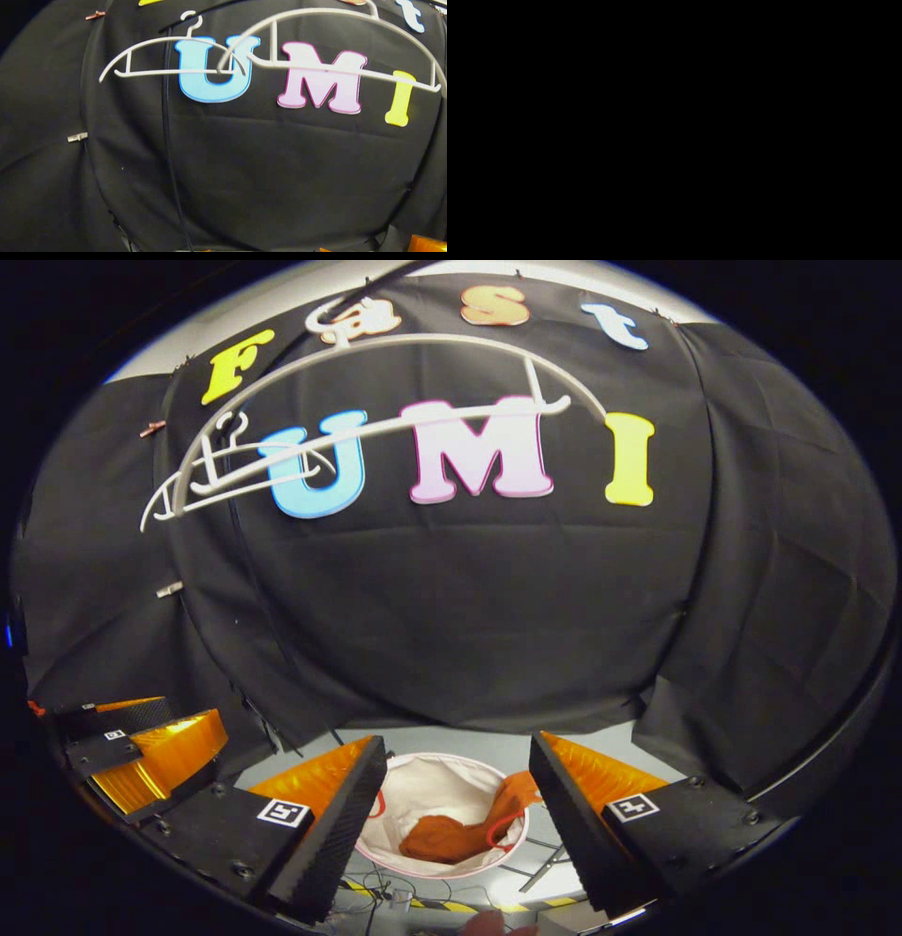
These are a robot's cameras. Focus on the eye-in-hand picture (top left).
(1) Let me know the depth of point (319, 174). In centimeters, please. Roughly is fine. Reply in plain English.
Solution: From the look of it, point (319, 174) is 71 cm from the camera.
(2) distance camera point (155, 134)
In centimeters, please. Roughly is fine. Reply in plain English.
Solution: In camera coordinates, point (155, 134) has a depth of 84 cm.
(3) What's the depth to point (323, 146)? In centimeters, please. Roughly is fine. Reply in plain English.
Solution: The depth of point (323, 146) is 69 cm.
